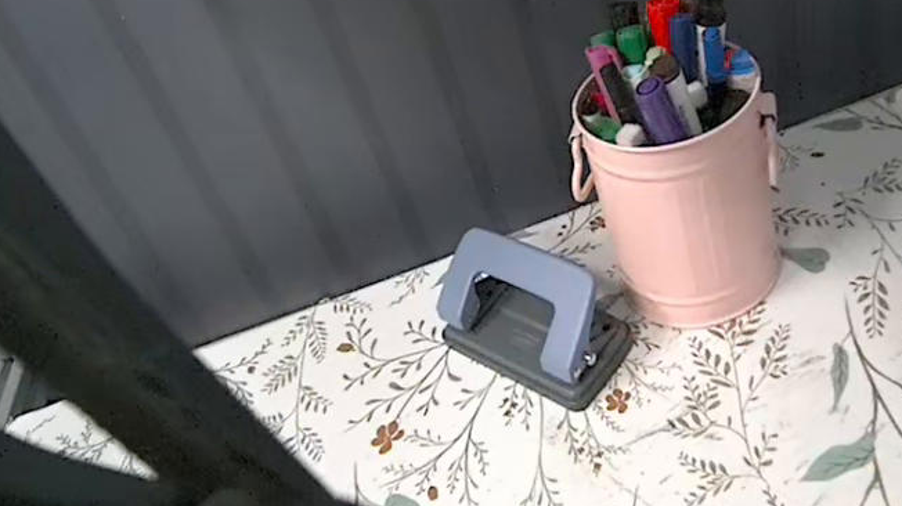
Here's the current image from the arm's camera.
Prompt: Seen from the camera, does reaching the pink cup from its right put the hand between the grey hole punch and the pink cup?
Response: no

Prompt: If the picture were mirrored horizontally, on which side of the pink cup would the grey hole punch show up, left or right?
Response: right

